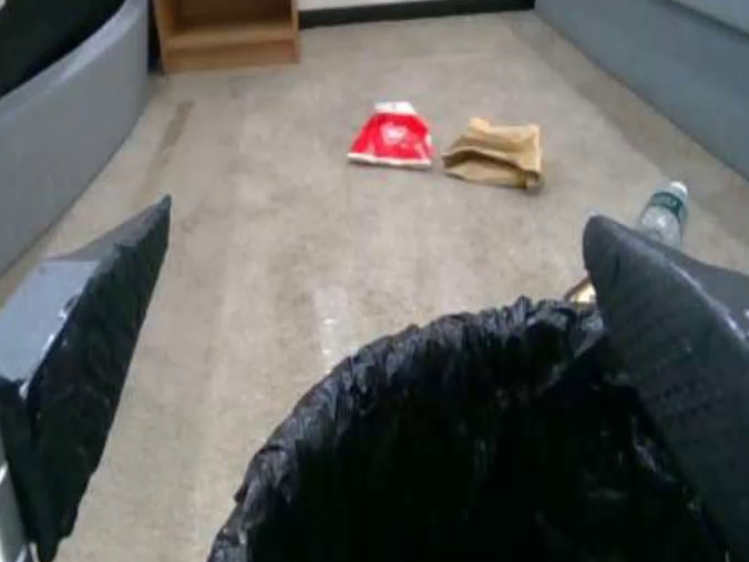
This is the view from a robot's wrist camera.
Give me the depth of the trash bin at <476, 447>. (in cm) 27.9 centimeters or so.
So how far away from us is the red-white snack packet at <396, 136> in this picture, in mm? 1055 millimeters, roughly.
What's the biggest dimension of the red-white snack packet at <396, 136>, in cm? Best guess, 14.1 centimeters.
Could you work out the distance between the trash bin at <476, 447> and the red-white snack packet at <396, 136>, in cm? About 80.9 centimeters.
